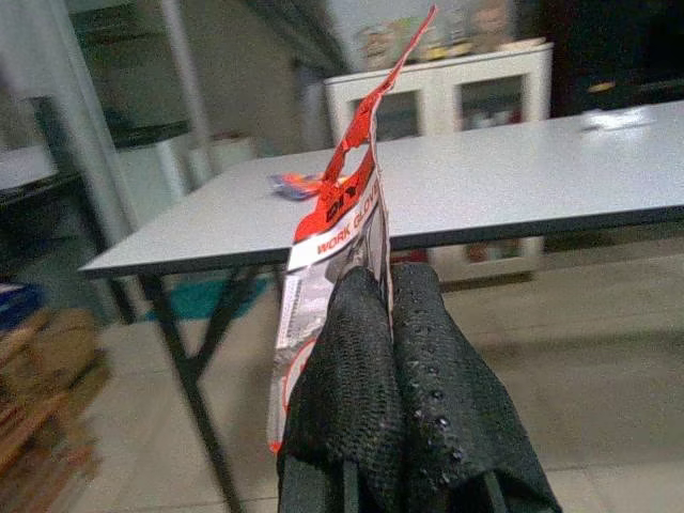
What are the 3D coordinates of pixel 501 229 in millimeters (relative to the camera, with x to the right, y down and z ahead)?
(190, -33, 515)

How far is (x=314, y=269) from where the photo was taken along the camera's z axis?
0.148 meters

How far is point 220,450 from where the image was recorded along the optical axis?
0.823 m

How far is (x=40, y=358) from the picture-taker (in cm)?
96.3

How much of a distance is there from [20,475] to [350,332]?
1372 millimetres

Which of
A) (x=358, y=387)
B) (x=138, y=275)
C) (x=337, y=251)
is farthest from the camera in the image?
(x=138, y=275)

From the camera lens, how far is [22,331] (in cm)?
92.1

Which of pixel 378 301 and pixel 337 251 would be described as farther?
pixel 337 251

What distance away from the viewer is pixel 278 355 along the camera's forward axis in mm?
146

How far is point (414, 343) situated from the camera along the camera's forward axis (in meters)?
0.066

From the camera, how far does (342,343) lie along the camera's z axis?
6.6 centimetres

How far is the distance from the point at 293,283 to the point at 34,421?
3.536 ft

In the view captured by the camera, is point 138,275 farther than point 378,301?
Yes

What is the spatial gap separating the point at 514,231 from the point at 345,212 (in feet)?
1.397

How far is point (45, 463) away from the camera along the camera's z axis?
110.3 centimetres

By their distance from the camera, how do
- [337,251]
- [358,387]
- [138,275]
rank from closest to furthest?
[358,387]
[337,251]
[138,275]

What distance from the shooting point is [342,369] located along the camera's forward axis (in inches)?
2.45

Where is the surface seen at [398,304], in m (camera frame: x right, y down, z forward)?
(0.010, 0.009, 0.078)

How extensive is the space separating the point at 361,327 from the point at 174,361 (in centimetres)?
74.6

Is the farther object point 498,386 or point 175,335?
point 175,335

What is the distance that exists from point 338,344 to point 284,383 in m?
0.081

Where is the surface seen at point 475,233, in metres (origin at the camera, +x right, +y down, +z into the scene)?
(0.159, -0.028, 0.519)
